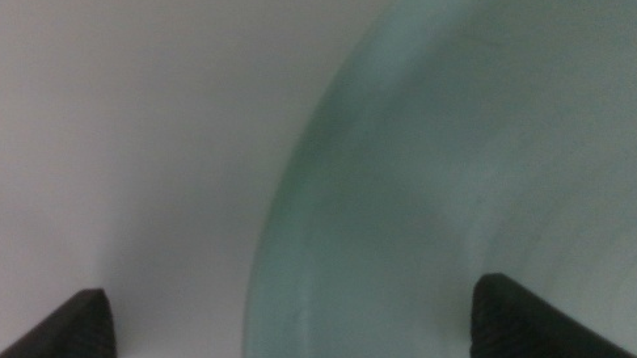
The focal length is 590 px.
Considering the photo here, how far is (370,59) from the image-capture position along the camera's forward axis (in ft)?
0.386

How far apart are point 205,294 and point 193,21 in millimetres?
54

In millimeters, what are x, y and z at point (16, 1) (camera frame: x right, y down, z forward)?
(-56, -33, 106)

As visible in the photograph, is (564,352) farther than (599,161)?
No

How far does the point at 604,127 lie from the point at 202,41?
0.083m

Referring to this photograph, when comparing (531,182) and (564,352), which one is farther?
(531,182)

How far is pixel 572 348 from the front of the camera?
90 millimetres

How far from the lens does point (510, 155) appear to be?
124mm

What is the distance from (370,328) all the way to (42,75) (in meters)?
0.082

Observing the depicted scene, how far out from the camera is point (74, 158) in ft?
0.367

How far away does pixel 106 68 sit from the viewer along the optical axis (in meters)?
0.110

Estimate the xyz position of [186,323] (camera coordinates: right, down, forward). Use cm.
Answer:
(-2.7, 2.9, 12.0)

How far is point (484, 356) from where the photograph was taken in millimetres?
116

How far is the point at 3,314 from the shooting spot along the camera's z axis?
0.115m

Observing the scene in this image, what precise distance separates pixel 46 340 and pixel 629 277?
0.380 ft

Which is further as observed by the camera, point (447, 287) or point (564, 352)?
point (447, 287)

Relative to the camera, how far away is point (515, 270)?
0.420ft

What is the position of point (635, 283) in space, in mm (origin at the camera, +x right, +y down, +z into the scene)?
(67, 22, 132)

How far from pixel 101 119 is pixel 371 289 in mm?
64

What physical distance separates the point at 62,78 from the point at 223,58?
30mm

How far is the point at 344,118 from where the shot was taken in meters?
0.118
